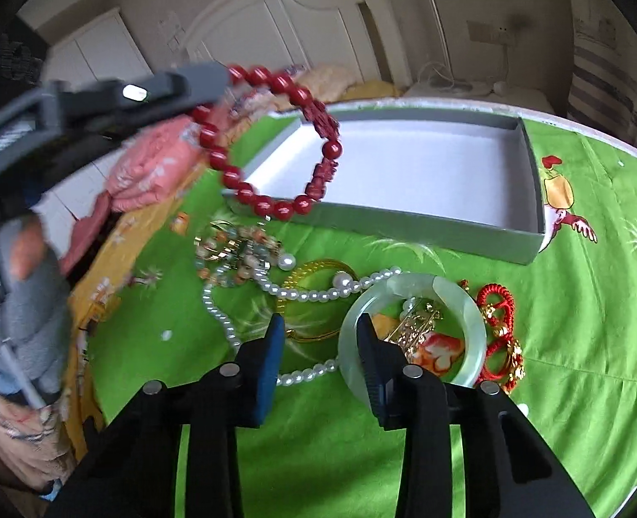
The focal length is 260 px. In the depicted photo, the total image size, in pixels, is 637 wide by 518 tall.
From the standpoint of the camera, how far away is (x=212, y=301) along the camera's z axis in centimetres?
21.4

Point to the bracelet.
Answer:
[261,205]

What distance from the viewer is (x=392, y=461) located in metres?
0.099

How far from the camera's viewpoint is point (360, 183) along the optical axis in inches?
9.33

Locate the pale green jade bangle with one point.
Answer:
(472, 317)

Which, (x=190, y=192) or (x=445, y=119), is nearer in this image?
(x=445, y=119)

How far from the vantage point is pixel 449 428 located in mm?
50

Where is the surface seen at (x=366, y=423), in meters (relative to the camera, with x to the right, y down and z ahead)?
(0.025, 0.089, 0.118)

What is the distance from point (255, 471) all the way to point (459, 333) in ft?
0.485

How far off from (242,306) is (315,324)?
6.6 centimetres

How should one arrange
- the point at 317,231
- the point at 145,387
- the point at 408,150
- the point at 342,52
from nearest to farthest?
1. the point at 145,387
2. the point at 317,231
3. the point at 408,150
4. the point at 342,52

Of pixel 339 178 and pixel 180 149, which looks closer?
pixel 339 178

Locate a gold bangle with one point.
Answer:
(314, 271)

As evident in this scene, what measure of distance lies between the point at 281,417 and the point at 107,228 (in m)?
1.405

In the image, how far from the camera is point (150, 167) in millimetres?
850

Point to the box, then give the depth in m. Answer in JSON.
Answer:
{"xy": [402, 222], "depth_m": 0.166}

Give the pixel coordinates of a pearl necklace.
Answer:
(310, 294)

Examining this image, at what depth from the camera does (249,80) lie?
94 mm

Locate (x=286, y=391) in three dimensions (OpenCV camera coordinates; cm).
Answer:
(-2.0, 8.1, 14.5)

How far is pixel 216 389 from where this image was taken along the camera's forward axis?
0.217 feet

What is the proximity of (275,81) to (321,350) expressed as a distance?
0.151m

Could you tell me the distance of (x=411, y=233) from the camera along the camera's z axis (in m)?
0.170
